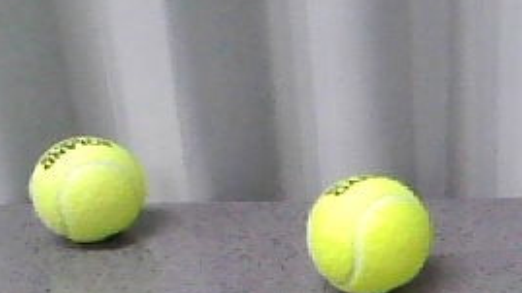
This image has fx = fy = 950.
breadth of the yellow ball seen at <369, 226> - 6.7 centimetres.
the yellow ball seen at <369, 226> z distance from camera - 50.1 centimetres.
